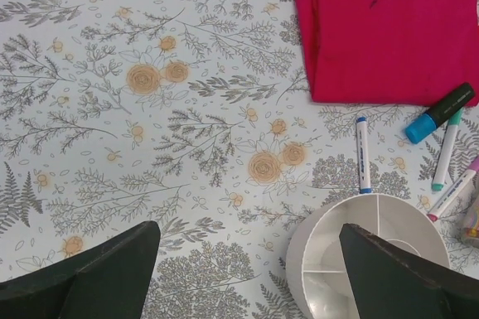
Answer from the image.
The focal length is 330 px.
Horizontal side of the fingertips where the pink-capped white marker seen at 443,203 appears: right
To reach the blue-capped marker seen at 360,123, the pink-capped white marker seen at 443,203 would have to move horizontally in the image, toward the left.
Horizontal direction the blue cap seen at 423,125 must be moved in the image to align with the gripper: left.
